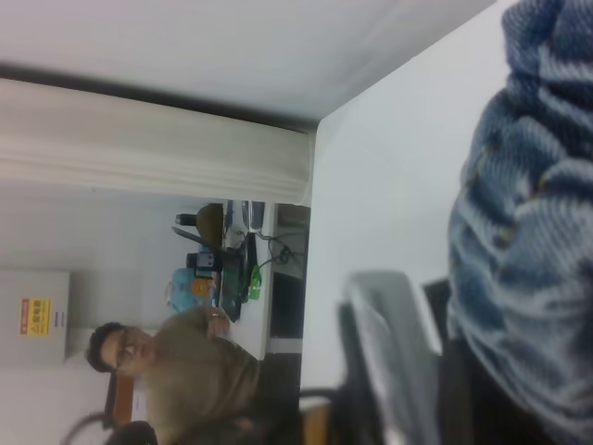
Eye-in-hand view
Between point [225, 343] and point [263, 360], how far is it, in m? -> The distance from point [263, 360] to point [225, 343] is 0.58 meters.
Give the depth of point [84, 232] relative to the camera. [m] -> The distance from the camera to point [84, 232] comes out to 3.54 meters.
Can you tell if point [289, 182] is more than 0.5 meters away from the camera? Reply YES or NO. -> YES
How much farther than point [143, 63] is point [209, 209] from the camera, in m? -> The difference in camera distance, point [209, 209] minus point [143, 63], is 2.01 meters.
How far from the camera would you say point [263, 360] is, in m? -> The estimated depth of point [263, 360] from the camera is 1.95 meters.
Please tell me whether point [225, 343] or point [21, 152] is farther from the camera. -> Measured from the camera, the farther of point [225, 343] and point [21, 152] is point [225, 343].
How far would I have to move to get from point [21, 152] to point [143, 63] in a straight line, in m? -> The segment joining point [21, 152] and point [143, 63] has a length of 0.27 meters.
